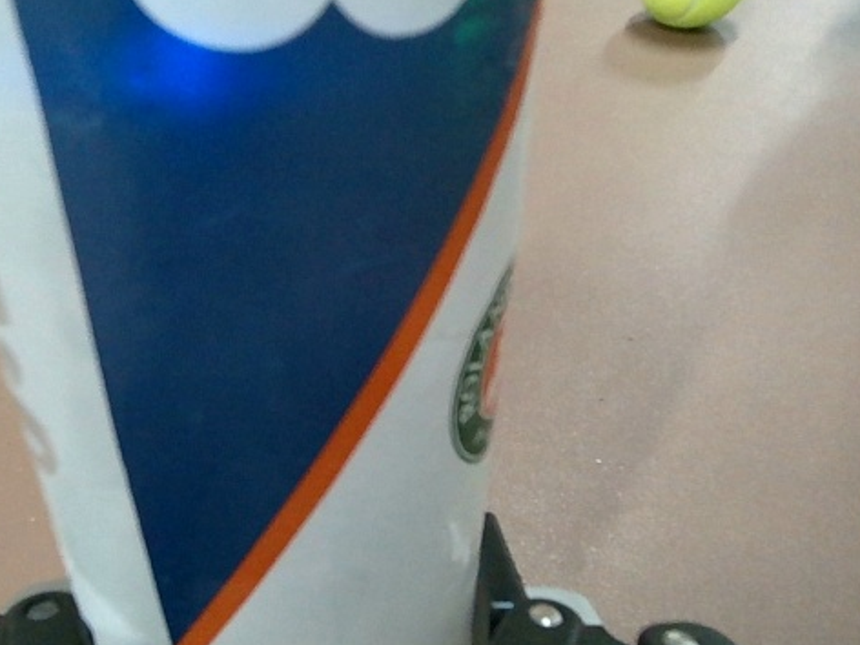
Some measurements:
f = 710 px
finger-to-tennis ball can @ column 219, row 93 gap: 0.13 m.
